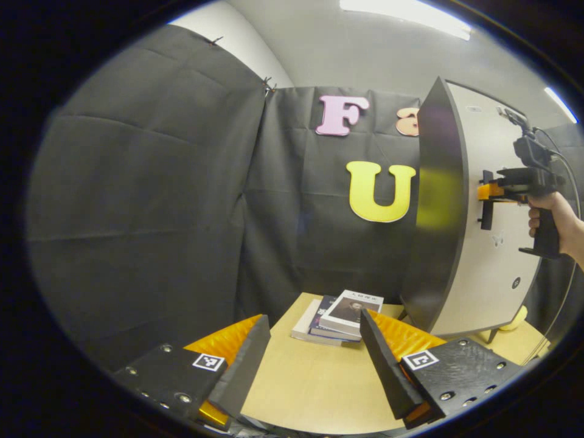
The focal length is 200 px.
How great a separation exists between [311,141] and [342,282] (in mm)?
940

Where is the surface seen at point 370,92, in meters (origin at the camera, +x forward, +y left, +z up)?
(0.982, -0.500, 0.985)

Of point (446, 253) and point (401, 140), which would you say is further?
point (401, 140)

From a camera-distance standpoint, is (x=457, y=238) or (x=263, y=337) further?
(x=457, y=238)

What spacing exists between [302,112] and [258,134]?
320 mm

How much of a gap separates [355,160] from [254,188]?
23.48 inches

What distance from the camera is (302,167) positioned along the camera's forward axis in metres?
1.07

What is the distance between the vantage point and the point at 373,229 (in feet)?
3.14

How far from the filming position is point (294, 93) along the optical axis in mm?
1098

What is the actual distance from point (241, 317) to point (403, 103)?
6.225 ft

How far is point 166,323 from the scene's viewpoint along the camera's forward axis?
60.4 cm

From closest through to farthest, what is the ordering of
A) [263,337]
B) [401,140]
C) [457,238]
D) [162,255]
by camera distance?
[263,337]
[457,238]
[162,255]
[401,140]

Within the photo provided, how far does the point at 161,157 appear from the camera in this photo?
61.7 cm

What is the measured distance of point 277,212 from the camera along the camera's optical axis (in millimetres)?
1066

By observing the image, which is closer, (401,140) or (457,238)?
(457,238)

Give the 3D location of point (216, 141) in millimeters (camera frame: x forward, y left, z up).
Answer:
(852, 382, 436)

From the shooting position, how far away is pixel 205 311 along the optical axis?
31.60 inches

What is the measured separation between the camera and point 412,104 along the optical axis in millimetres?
900

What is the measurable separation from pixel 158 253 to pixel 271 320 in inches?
32.43

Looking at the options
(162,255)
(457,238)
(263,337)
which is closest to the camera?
(263,337)

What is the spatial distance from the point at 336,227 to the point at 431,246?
544 mm

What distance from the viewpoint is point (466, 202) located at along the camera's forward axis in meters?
0.34

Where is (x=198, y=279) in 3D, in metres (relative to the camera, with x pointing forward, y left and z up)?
(0.792, 0.443, -0.312)
